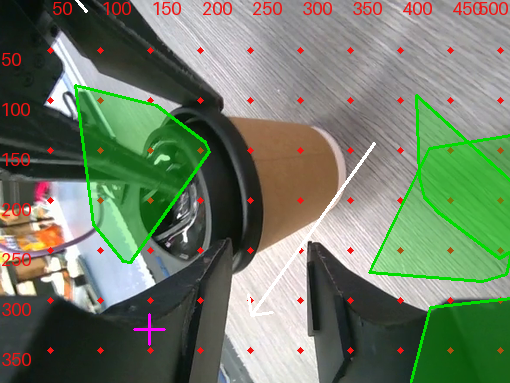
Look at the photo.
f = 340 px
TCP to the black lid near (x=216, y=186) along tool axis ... 1.6 centimeters.
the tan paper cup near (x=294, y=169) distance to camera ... 17.0 centimeters.
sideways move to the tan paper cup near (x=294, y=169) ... Right by 1.3 centimeters.
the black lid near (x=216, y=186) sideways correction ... Left by 2.1 centimeters.
